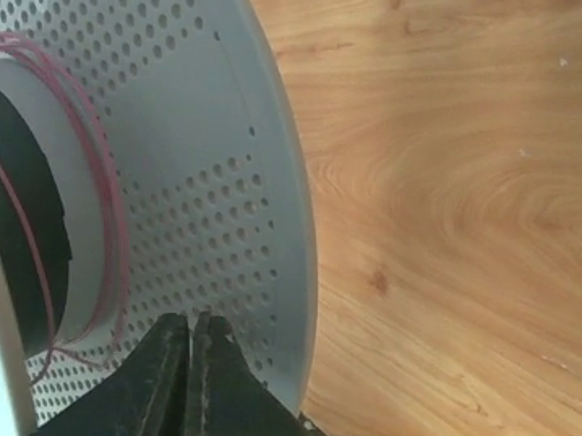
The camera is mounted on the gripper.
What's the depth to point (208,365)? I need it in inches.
4.2 inches.
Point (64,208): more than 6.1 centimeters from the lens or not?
Yes.
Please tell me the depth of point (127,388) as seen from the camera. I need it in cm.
9.6 centimeters.
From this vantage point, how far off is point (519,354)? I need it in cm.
30.9 centimeters.
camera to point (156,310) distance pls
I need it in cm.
15.3 centimeters.
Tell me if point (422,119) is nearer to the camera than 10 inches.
No.
